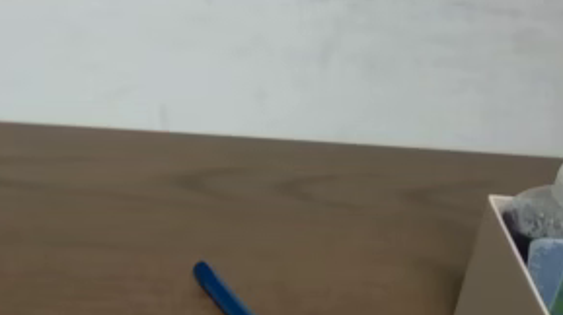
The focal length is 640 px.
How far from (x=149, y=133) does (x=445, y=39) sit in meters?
0.289

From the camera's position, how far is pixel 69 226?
0.452m

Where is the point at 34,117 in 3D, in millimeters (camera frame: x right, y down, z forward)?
(-231, -36, 608)

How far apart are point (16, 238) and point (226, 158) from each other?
0.204 metres

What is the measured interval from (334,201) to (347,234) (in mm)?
52

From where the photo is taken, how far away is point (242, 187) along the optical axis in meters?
0.528

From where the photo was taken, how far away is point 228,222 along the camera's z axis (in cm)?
47.4

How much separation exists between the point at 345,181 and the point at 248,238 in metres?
0.131

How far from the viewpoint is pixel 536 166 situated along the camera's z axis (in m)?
0.622

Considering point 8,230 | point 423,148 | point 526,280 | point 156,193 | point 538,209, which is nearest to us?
point 526,280

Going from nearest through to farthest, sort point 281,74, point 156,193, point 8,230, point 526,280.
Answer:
point 526,280, point 8,230, point 156,193, point 281,74

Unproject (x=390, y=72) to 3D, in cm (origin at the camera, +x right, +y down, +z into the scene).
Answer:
(10.3, -7.8, 60.3)

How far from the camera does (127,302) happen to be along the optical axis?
14.91 inches

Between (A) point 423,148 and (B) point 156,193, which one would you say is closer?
(B) point 156,193

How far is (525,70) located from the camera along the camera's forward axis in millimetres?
607

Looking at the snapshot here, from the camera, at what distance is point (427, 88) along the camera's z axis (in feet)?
2.004

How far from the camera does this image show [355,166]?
1.918 feet

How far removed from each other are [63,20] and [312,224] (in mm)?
286

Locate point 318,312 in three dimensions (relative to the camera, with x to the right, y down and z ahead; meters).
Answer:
(0.023, 0.097, 0.386)

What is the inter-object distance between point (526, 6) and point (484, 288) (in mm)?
341

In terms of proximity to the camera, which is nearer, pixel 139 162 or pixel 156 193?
pixel 156 193

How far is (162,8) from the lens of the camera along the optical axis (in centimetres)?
57.0

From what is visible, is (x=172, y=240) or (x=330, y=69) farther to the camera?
(x=330, y=69)
